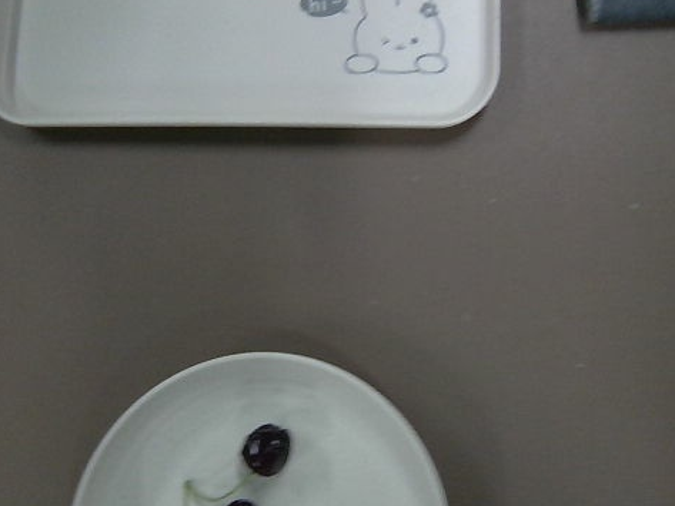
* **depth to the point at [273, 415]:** 0.365 meters.
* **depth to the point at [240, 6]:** 0.401 meters.
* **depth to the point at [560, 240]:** 0.368 meters.
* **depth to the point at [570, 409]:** 0.355 meters.
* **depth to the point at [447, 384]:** 0.364 meters.
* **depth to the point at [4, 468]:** 0.379 meters.
